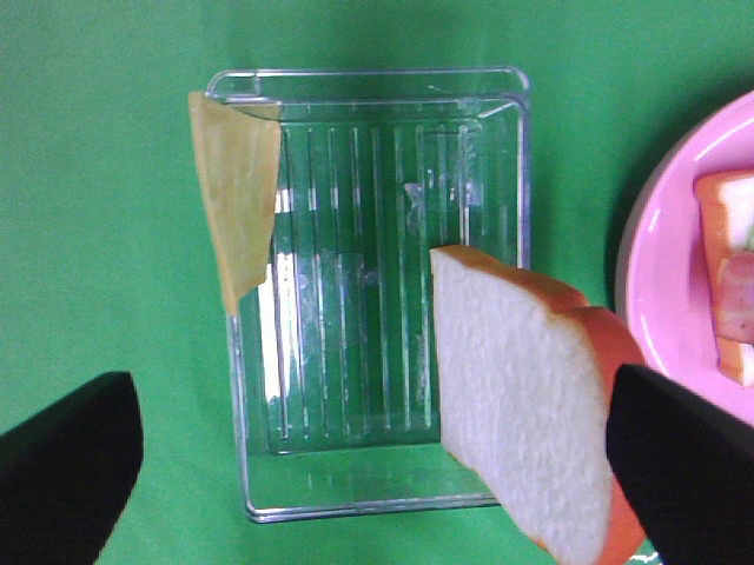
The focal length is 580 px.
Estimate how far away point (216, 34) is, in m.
0.28
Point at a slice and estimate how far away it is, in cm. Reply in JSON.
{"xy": [723, 193], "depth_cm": 28.8}
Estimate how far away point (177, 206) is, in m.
0.29
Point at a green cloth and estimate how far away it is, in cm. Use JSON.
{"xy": [111, 287], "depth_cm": 29.2}
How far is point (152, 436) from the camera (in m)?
0.31
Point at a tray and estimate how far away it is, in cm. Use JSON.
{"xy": [404, 164], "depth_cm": 29.4}
